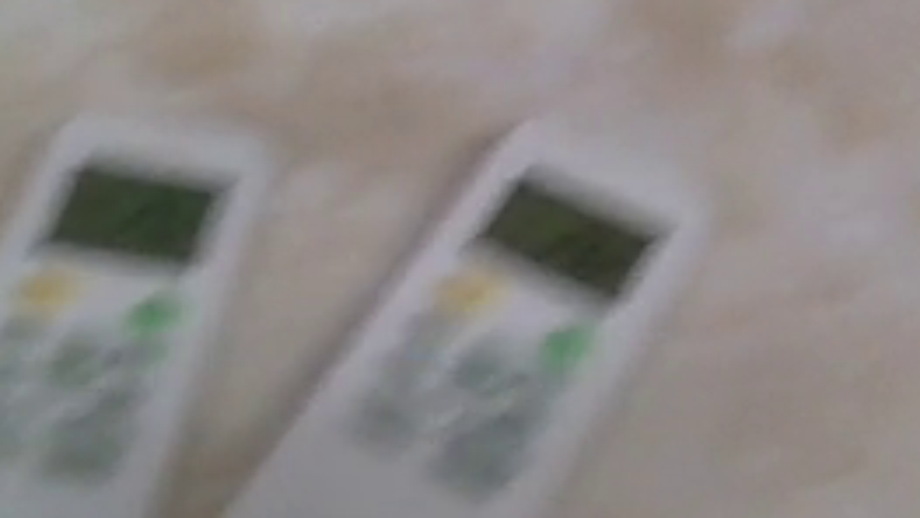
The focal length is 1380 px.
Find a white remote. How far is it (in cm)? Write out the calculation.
Position in the image: (386, 516)
Edges: (369, 323), (578, 451)
Size in the image = sqrt((578 - 369)^2 + (451 - 323)^2) = 245 px
Actual size: about 5.6 cm
Distance from the camera = focal length * actual size / size in the image = 1380 * 5.6 / 245 = 31.5 cm
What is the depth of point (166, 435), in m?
0.29
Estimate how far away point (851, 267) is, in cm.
33.6
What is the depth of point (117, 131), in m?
0.34
